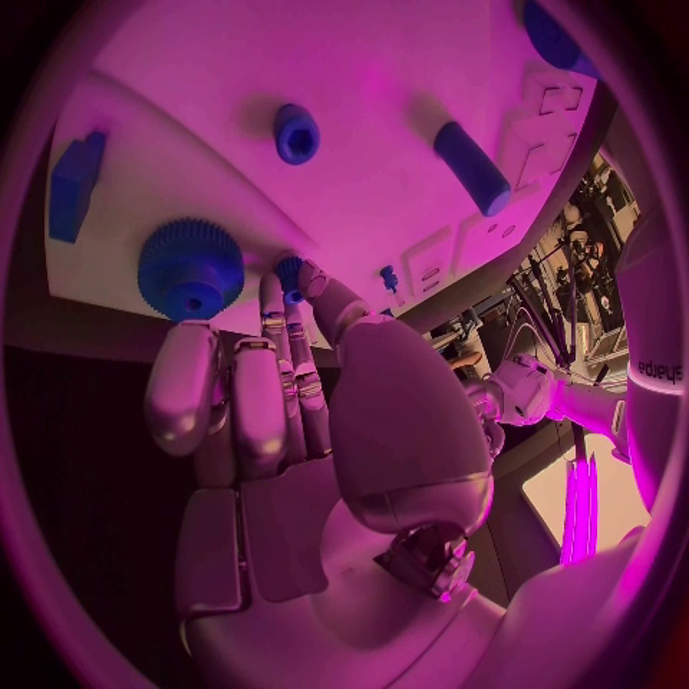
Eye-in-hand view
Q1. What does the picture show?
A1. A robotic hand reaches toward a pale board holding blue gears and pegs, all lit in pink-purple light.

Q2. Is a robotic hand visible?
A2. Yes, a robotic hand is in view.

Q3. Camera-to-surface at (369, 177) range?
A3. 9.0 centimetres

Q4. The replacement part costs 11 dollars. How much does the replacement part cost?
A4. The replacement part costs 11 dollars.

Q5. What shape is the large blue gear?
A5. Round with a toothed edge

